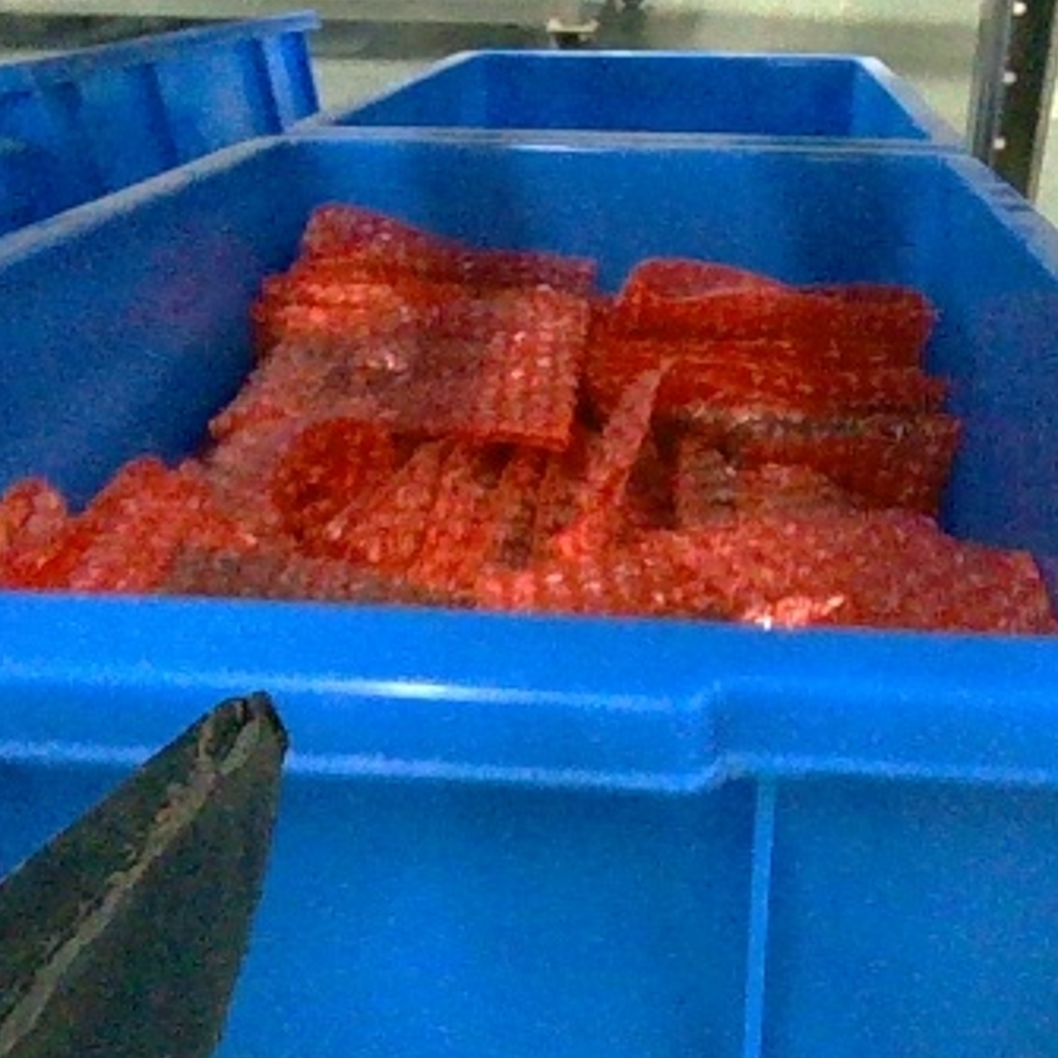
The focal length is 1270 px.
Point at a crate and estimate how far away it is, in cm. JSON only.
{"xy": [484, 90], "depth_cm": 103.3}
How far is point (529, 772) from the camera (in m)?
0.179
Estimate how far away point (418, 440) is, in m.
0.454
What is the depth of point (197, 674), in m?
0.179
